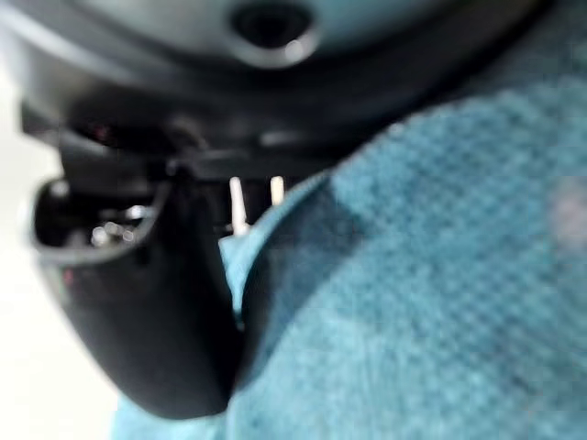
- distance from camera to the spot at (405, 311), in m? Digits only.
= 0.057
- What distance is the spot at (127, 349) from the camera at, in m? Digits only.
= 0.062
- In three-dimensional space, how far apart are the spot at (127, 349) and the spot at (186, 391), in m? Digits only.
= 0.021
- please estimate depth for the spot at (79, 237)
Report lengths in m. Digits only.
= 0.063
- For this image, determine the depth of the spot at (157, 414). Report lengths in m. Digits only.
= 0.076
- please estimate depth for the spot at (329, 313)
Report lengths in m. Digits only.
= 0.063
- What's the range from the camera to the spot at (146, 377), in m? Digits only.
= 0.067
